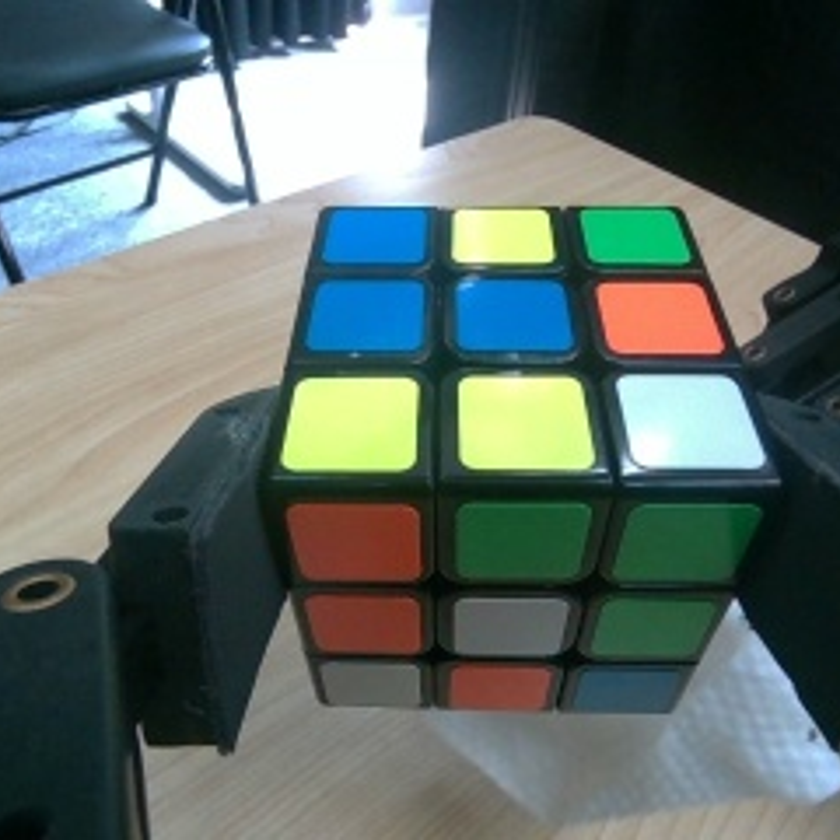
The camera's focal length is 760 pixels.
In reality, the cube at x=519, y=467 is 49 millimetres wide.
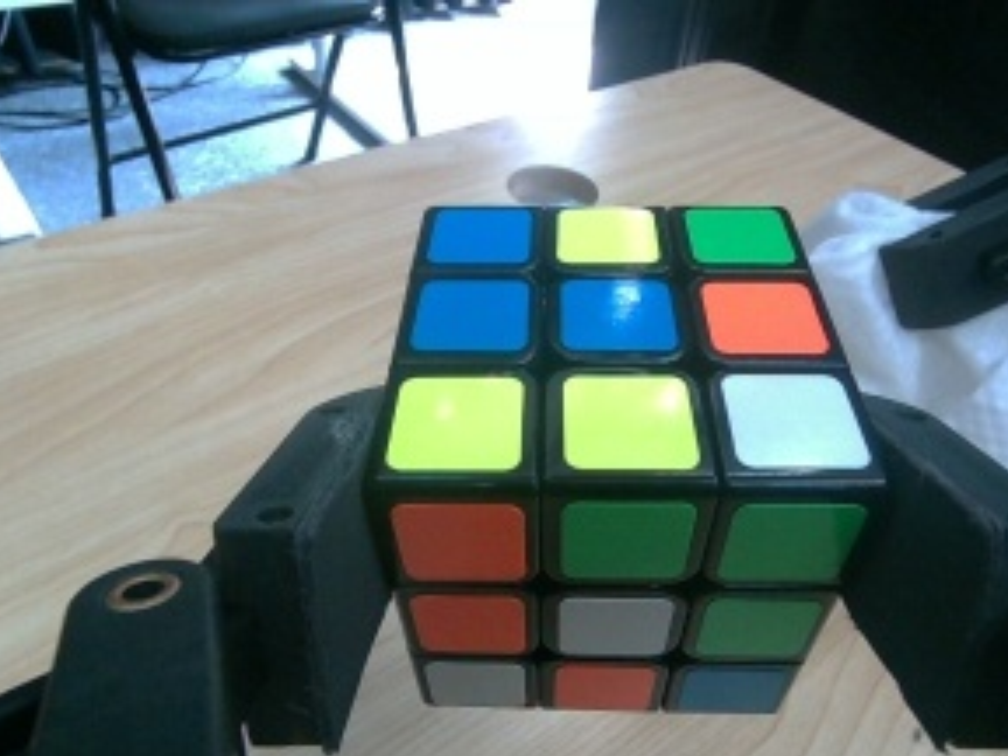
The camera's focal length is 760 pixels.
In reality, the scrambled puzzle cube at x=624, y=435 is 49 millimetres wide.
